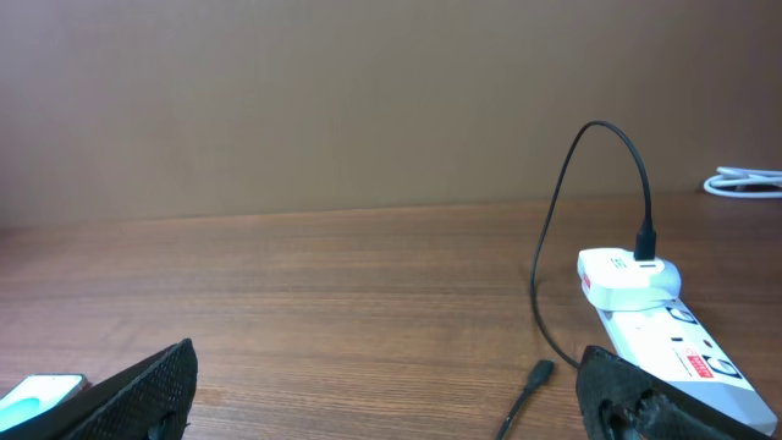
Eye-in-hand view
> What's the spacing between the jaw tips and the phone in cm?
42.9 cm.
